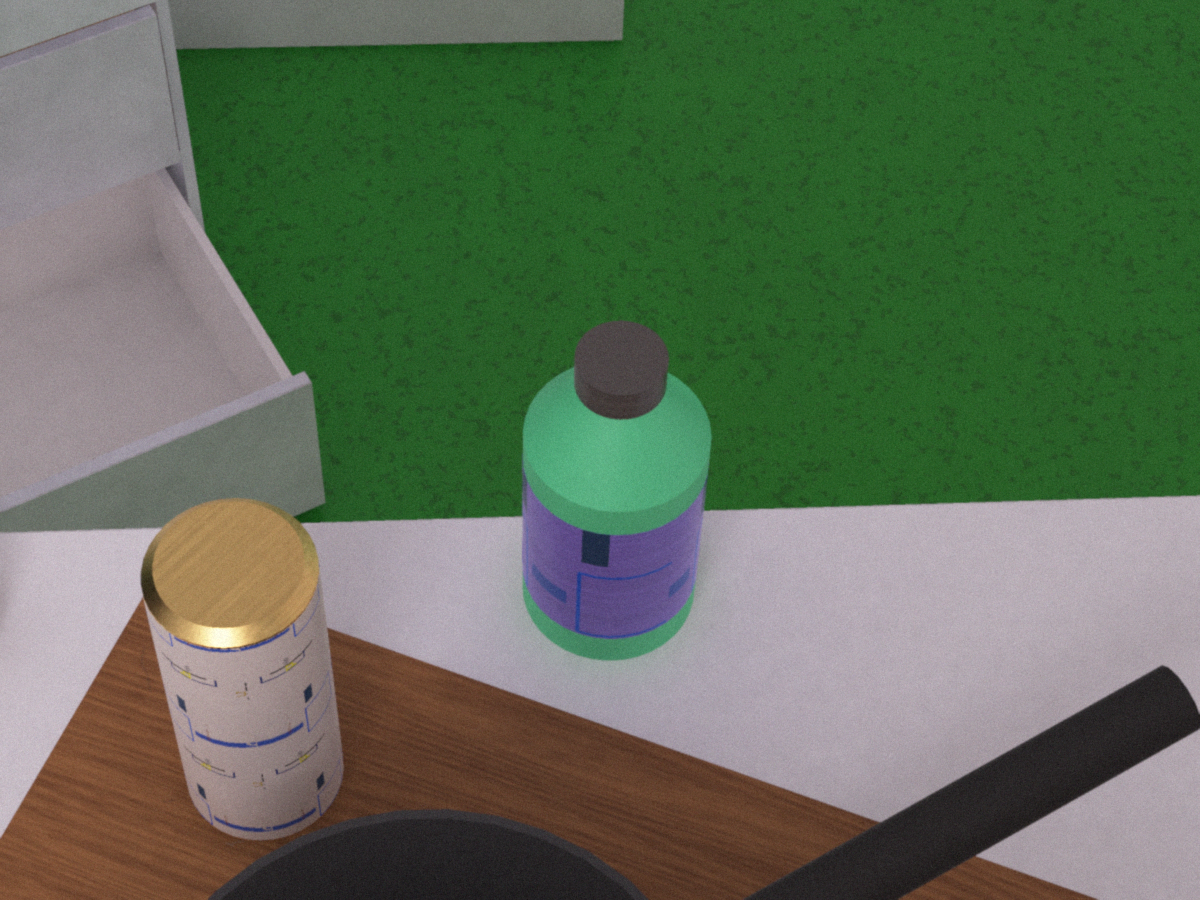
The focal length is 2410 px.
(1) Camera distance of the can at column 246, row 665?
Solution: Depth: 713 mm.
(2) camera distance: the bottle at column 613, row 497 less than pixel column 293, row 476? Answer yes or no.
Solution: yes
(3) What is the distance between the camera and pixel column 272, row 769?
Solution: It's about 767 mm away.
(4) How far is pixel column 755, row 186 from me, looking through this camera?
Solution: Its depth is about 2053 mm.
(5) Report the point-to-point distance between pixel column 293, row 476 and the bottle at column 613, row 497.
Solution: I get 1038 mm.
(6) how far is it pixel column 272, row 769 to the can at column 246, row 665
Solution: The distance is about 66 mm.
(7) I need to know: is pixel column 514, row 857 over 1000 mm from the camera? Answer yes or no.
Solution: no
